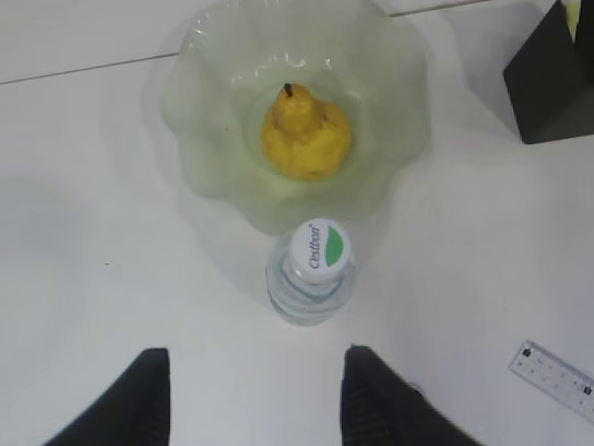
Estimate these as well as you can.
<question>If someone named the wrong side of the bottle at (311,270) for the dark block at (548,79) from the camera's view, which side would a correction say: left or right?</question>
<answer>Right.</answer>
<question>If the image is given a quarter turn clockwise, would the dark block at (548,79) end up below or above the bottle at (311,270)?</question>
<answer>Below.</answer>
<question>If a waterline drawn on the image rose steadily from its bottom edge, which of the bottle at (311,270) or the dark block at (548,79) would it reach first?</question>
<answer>The bottle.</answer>
